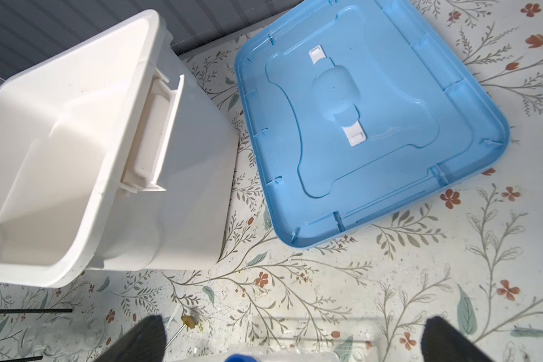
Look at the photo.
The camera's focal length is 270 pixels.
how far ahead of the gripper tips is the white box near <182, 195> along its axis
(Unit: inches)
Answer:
About 6.6 in
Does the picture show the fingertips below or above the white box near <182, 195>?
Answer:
Below
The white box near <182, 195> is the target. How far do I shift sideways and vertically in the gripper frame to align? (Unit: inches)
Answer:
Left by 4.2 in, down by 1.7 in
